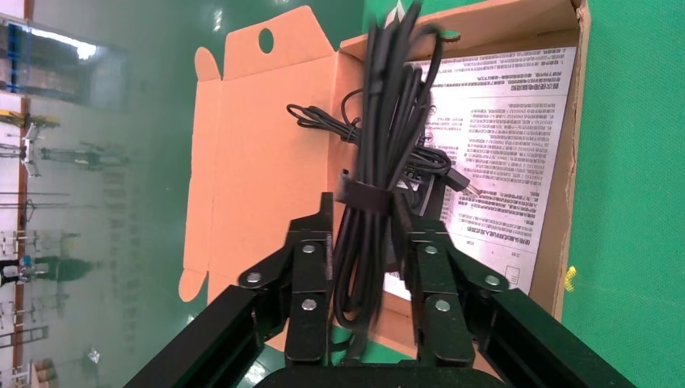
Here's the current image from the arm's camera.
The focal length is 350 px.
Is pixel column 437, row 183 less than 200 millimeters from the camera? No.
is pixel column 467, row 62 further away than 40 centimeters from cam No.
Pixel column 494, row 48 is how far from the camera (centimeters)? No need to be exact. 26 centimeters.
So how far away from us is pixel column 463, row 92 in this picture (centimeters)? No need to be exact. 27 centimeters.
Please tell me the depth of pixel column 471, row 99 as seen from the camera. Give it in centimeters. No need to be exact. 27 centimeters.
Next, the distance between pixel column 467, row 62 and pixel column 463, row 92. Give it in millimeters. 23 millimeters.
